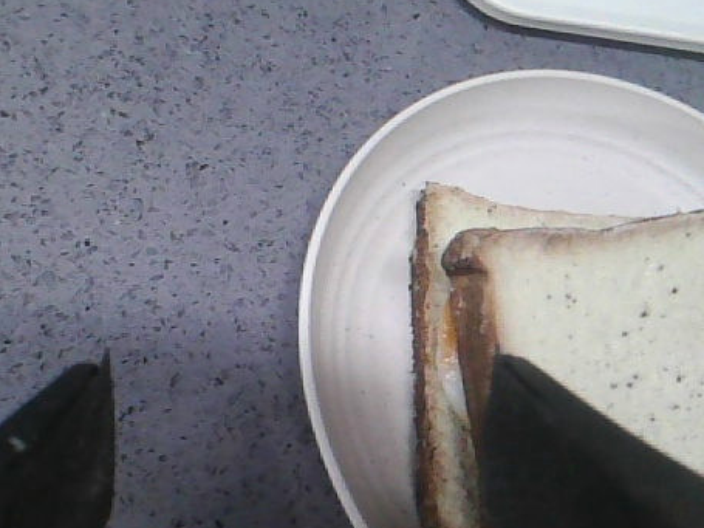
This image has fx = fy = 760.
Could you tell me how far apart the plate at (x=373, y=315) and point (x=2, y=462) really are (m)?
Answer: 0.173 metres
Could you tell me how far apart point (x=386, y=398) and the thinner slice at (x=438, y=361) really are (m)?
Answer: 0.023 metres
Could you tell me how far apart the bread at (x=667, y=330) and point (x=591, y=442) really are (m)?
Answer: 0.137 metres
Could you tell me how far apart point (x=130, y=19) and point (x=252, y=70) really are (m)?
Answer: 0.048 metres
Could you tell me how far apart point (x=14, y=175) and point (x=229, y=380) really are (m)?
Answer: 0.095 metres
